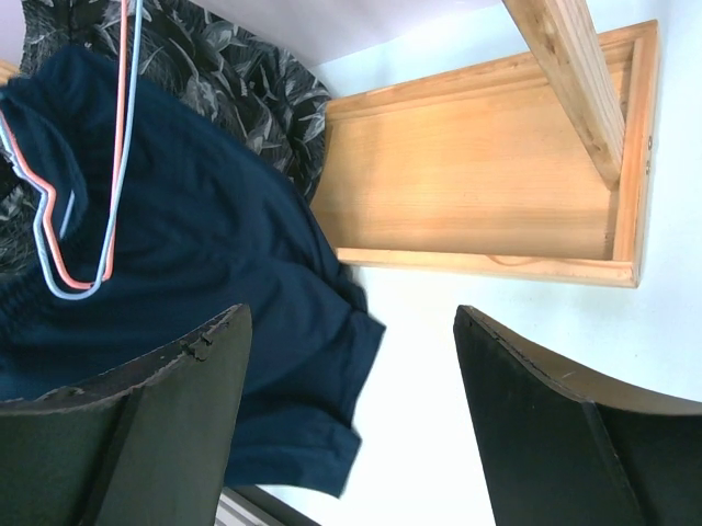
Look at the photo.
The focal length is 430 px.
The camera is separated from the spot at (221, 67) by 56.5 centimetres.
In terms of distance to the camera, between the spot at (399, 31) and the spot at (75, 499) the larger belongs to the spot at (399, 31).
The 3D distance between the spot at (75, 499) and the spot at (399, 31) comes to 68.7 centimetres.
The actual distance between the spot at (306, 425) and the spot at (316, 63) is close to 58.2 centimetres.
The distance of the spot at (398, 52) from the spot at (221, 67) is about 25.8 centimetres.
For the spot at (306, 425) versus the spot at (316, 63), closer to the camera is the spot at (306, 425).
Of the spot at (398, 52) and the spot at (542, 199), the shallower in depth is the spot at (542, 199).
